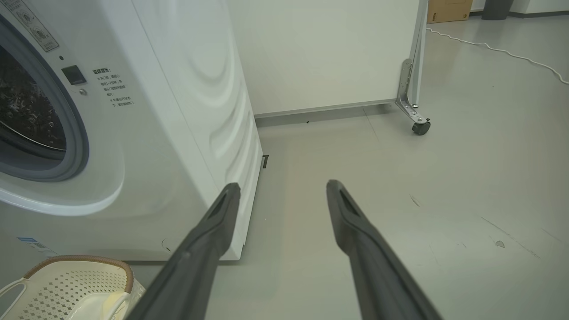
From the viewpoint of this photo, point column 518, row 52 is one hundred thirty-two centimetres away.
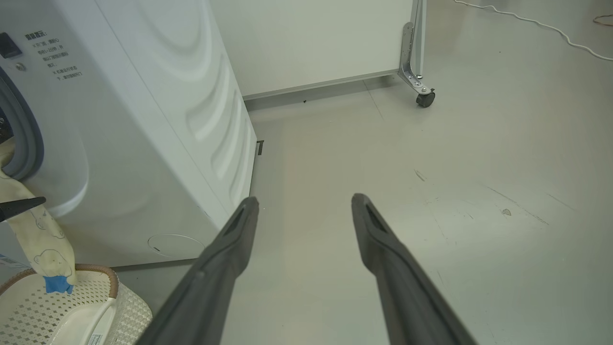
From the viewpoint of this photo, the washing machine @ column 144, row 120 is twenty-eight centimetres away.
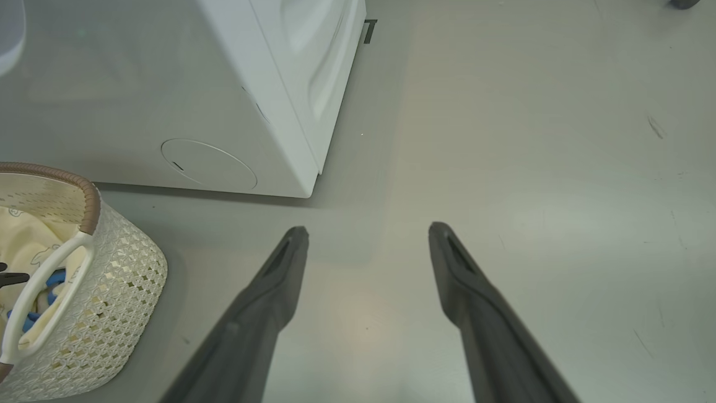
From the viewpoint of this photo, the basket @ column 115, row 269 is thirty-one centimetres away.
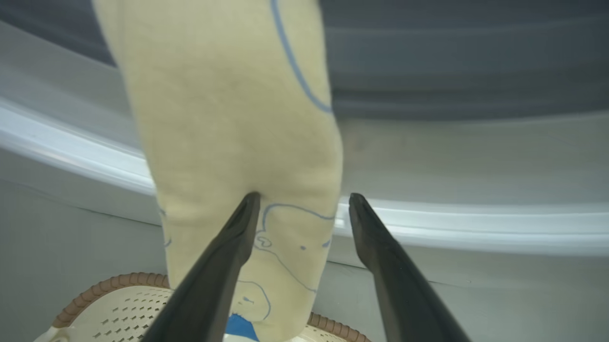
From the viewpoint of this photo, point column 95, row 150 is thirteen centimetres away.
